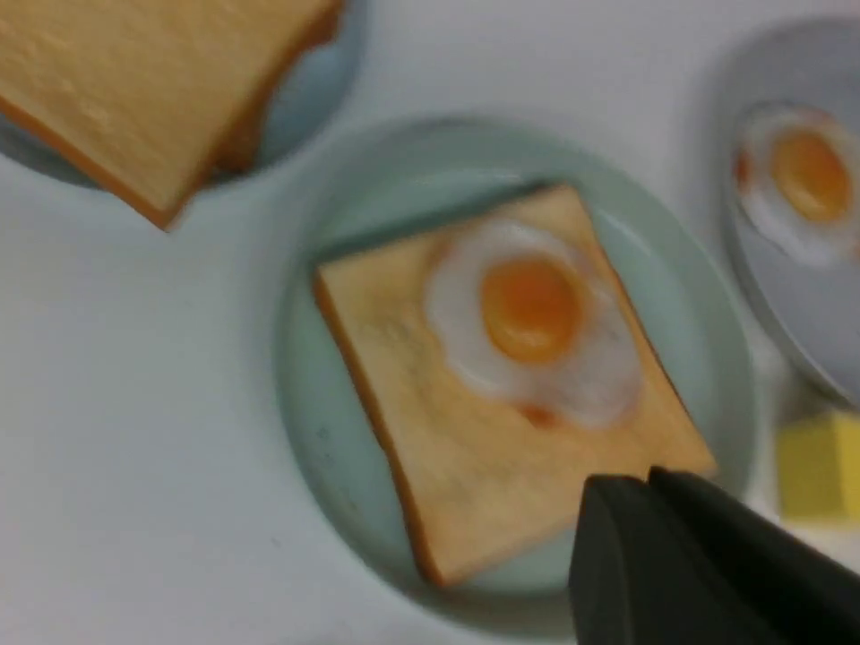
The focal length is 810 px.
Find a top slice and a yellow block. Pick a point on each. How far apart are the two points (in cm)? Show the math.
Top slice: pixel (131, 79), depth ≈ 28.3 cm
Yellow block: pixel (836, 449), depth ≈ 29.5 cm
Gap in the image plane ≈ 28.5 cm
Depth gap = 29.5 − 28.3 = 1.2 cm
Distance = √(gap in the image plane² + depth gap²) = √(28.5² + 1.2²) = 28.5 cm
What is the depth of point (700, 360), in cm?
32.7
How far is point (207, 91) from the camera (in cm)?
28.7
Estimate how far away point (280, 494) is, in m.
0.29
